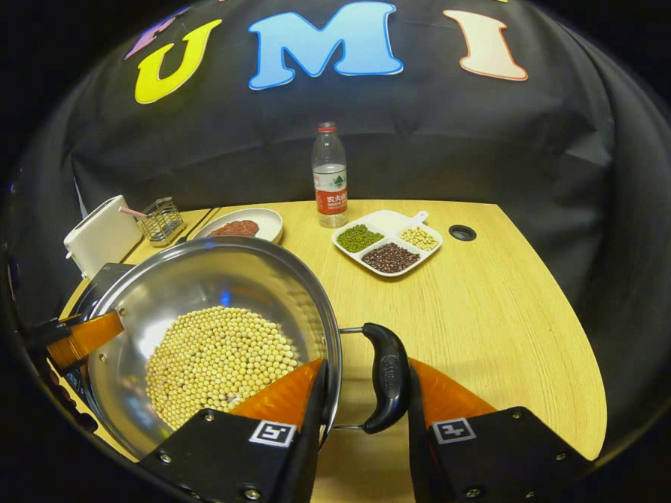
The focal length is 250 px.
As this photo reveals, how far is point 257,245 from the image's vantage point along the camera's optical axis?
22.0 cm

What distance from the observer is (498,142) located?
0.397 metres

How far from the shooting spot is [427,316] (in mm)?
273

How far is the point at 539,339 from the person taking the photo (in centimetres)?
20.5

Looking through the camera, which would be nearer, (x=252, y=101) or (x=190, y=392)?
(x=190, y=392)

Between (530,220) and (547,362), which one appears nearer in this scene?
(547,362)

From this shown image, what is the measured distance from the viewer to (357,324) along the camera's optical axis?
11.02 inches

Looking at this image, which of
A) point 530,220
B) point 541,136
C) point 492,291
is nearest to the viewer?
point 492,291

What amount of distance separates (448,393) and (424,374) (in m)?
0.023

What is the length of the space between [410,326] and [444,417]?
0.208m

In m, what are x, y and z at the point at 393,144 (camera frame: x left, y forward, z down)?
(-0.120, 0.469, -0.268)

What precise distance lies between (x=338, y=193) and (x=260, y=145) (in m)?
0.265

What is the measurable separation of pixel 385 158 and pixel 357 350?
0.444 metres

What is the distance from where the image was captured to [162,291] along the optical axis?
0.744 ft

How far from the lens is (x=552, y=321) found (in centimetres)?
21.8

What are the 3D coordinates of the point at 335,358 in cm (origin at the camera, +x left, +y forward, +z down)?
(0.1, 12.2, 6.8)

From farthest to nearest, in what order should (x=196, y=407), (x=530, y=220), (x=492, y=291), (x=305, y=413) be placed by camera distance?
(x=530, y=220) > (x=492, y=291) > (x=196, y=407) > (x=305, y=413)

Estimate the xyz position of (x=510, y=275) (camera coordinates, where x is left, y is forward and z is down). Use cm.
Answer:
(-27.4, 30.5, 4.0)

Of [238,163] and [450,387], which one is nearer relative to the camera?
[450,387]

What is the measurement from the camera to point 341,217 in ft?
1.520

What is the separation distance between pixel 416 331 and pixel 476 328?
0.077 meters

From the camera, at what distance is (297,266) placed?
7.40 inches

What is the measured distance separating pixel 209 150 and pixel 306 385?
0.639 m
